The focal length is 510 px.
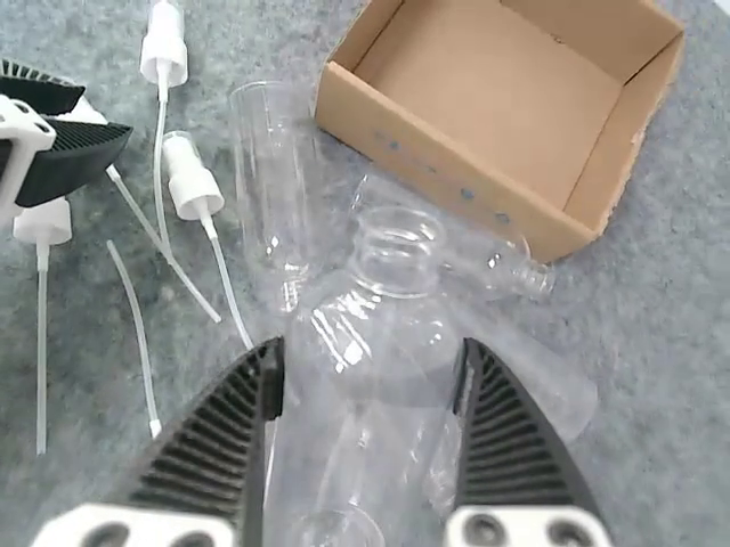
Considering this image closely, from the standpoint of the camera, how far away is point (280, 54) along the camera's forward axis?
0.342 meters

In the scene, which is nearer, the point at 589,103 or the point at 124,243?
the point at 124,243

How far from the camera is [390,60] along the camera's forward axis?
0.367 metres

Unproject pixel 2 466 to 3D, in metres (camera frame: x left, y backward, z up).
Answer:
(0.182, -0.249, -0.094)

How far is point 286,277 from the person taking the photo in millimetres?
300

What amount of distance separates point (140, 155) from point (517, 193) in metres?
0.217

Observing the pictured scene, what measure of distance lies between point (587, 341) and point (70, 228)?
0.323m

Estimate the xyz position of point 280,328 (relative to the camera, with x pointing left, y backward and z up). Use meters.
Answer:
(0.054, -0.291, -0.031)

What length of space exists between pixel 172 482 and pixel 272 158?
25.7 cm

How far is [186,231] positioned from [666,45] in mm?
350

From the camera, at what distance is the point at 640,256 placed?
377 millimetres

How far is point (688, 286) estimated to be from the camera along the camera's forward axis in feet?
1.244

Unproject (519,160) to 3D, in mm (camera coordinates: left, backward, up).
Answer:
(-103, -370, 82)

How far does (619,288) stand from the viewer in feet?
1.204

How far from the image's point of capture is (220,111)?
0.318 metres

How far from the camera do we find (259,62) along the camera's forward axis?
33.6cm

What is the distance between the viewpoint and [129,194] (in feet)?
0.948

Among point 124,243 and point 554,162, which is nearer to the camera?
point 124,243

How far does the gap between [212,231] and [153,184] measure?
47 mm

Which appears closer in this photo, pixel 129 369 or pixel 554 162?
pixel 129 369

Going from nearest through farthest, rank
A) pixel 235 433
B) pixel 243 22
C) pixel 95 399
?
pixel 235 433 → pixel 95 399 → pixel 243 22

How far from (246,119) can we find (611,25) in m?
0.271

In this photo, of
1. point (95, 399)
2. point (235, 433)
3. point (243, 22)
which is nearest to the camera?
point (235, 433)
